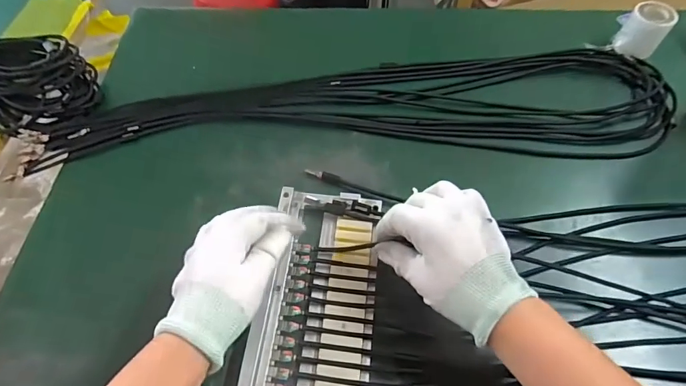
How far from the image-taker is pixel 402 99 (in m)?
0.51

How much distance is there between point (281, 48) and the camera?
0.70 metres

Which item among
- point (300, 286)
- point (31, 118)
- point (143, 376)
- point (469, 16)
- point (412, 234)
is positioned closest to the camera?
point (143, 376)

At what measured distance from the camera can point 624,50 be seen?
0.54m

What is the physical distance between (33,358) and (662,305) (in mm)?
533

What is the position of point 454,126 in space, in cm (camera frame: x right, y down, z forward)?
(12.9, -7.8, 50.1)

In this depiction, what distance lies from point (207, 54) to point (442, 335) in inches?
20.20

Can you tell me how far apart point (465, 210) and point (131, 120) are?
0.38 metres

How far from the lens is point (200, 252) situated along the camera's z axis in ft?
1.10

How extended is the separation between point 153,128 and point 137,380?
0.982ft

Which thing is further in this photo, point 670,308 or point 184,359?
point 670,308

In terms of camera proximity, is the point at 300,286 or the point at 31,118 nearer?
the point at 300,286

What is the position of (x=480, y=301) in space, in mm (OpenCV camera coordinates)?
(91, 72, 295)

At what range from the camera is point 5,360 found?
1.145ft

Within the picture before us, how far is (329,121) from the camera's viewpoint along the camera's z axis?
0.50m

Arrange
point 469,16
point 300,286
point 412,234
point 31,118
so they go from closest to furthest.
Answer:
point 412,234, point 300,286, point 31,118, point 469,16

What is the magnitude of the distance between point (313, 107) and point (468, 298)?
30.0cm

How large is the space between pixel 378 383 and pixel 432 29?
57.3cm

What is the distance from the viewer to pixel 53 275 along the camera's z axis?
38.9cm

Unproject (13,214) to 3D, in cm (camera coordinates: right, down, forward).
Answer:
(-40.6, 2.6, 51.2)

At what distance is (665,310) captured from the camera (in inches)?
14.95

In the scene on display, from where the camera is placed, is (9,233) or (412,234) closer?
(412,234)

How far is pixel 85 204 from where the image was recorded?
421 millimetres
